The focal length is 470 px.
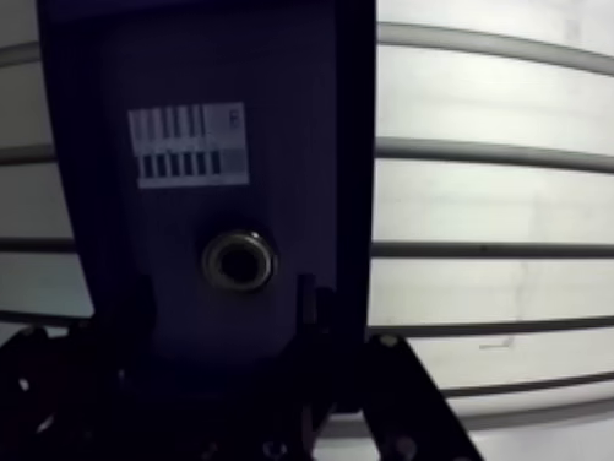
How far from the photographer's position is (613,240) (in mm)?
221

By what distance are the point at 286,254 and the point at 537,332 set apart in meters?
0.157

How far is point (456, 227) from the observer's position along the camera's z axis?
0.217 metres

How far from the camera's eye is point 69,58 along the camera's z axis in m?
0.164

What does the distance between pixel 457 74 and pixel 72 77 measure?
16.1 centimetres

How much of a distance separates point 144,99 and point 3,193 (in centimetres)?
10.0

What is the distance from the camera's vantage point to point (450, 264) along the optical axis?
0.227 m

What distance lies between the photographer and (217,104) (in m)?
0.185

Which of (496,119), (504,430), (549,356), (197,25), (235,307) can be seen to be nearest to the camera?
(197,25)

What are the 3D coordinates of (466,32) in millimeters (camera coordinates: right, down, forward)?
(68, -85, 181)

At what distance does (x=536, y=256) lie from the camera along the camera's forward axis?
22.7 cm

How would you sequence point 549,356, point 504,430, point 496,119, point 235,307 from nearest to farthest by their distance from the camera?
1. point 496,119
2. point 235,307
3. point 549,356
4. point 504,430

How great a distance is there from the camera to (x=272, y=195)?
0.665ft

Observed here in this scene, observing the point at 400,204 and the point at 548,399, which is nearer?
the point at 400,204

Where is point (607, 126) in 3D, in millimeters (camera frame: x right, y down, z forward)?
(148, -52, 193)

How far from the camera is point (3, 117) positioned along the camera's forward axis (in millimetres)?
190

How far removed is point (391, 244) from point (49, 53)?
17.3 cm

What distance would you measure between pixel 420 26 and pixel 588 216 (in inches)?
5.19

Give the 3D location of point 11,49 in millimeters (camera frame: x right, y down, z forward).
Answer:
(-140, -87, 179)

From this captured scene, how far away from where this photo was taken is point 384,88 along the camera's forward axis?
0.621ft

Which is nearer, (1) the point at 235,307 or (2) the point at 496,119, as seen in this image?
(2) the point at 496,119

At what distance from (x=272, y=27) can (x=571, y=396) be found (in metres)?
0.297
